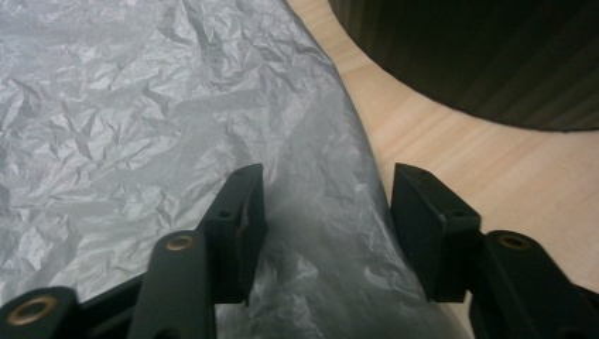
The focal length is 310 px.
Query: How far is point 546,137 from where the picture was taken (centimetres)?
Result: 12.6
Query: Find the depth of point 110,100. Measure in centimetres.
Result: 11.6
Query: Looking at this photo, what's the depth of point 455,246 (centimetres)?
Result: 7.0
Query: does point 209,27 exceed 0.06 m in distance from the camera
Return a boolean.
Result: True
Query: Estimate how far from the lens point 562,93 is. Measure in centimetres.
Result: 10.4
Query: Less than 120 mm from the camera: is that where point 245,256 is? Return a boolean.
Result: True
